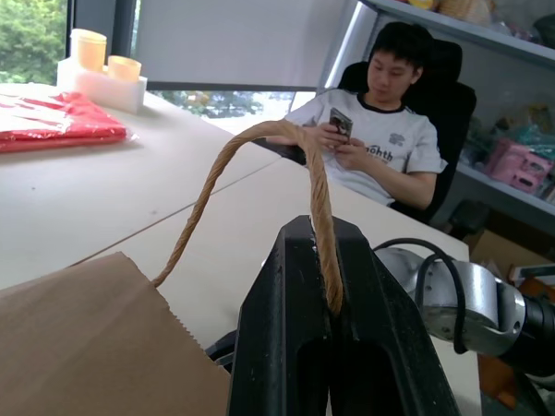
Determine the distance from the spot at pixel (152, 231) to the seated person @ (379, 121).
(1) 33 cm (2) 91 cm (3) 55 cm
(2)
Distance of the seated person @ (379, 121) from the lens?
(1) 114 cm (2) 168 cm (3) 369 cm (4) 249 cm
(1)
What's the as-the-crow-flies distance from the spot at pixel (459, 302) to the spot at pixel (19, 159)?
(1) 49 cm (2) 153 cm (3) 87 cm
(1)
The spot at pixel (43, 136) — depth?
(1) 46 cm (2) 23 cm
(1)
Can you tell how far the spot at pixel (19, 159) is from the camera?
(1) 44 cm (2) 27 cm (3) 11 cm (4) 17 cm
(1)
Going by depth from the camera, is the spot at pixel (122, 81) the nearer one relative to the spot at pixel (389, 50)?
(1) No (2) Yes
(2)
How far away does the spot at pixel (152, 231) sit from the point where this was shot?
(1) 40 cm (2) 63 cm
(1)
